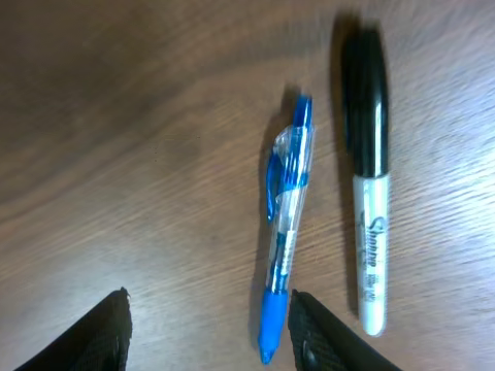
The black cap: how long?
5.0 centimetres, roughly.
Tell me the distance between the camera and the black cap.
About 10.8 centimetres from the camera.
